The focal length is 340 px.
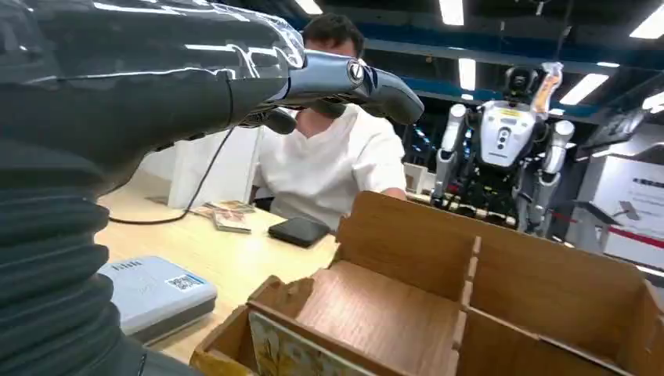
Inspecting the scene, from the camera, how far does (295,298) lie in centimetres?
21.3

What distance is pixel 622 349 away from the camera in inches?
8.07

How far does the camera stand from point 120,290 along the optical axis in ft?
0.795

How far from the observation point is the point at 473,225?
23.5 centimetres

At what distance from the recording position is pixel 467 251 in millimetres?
238

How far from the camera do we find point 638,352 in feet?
0.605

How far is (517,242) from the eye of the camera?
226 millimetres
